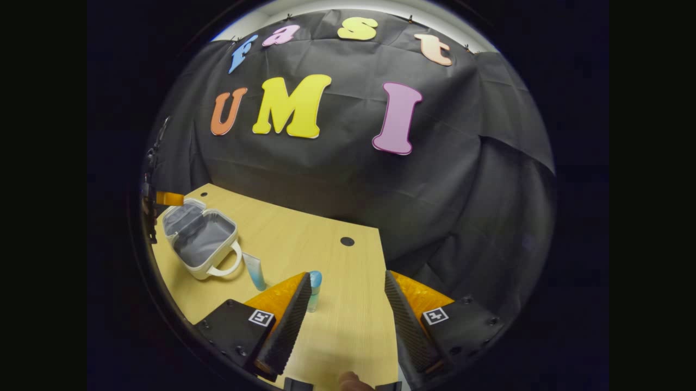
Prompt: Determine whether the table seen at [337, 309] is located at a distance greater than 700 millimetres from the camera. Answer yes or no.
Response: no

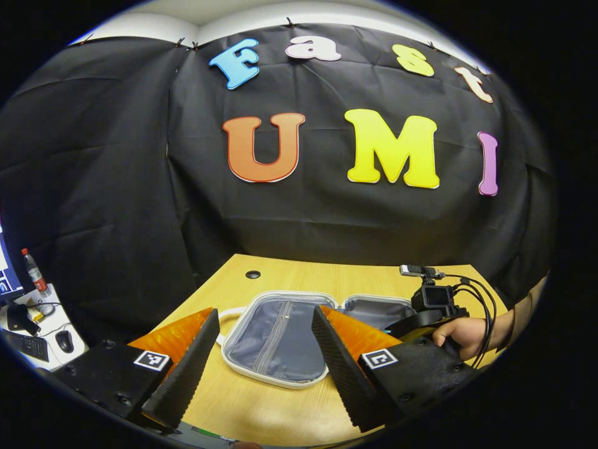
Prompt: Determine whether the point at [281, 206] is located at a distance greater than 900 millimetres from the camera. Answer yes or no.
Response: no

